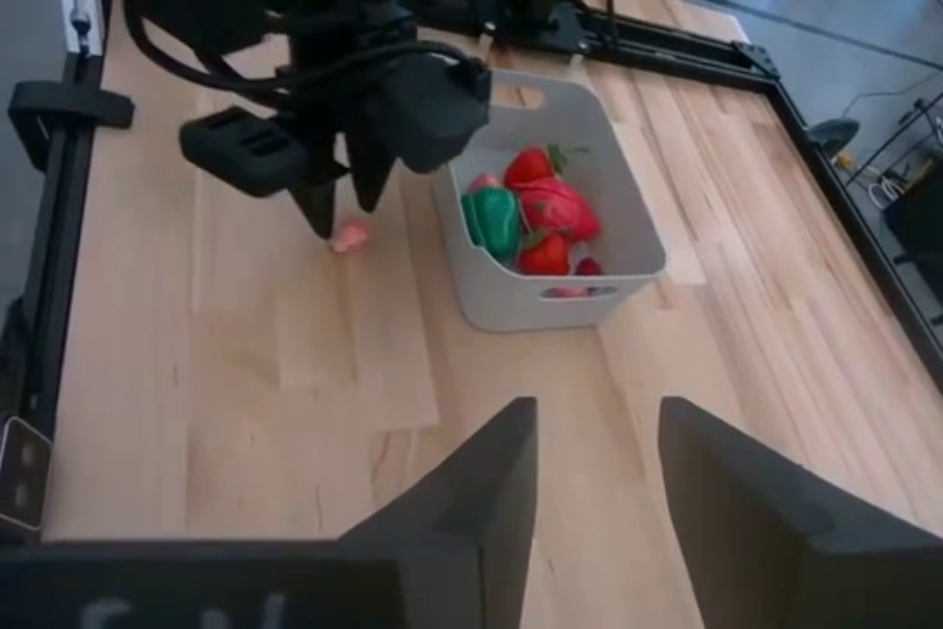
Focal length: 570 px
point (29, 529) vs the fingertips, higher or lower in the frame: lower
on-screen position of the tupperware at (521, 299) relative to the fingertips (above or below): above
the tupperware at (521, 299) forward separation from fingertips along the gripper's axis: 25.5 cm
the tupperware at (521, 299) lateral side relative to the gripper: left
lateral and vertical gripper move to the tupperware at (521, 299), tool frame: left: 3.1 cm, down: 6.3 cm
